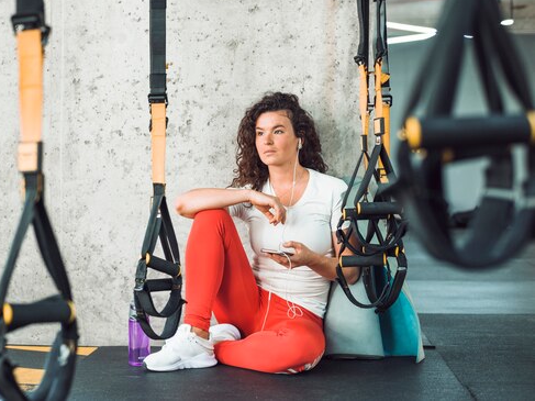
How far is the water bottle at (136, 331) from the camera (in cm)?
314.6
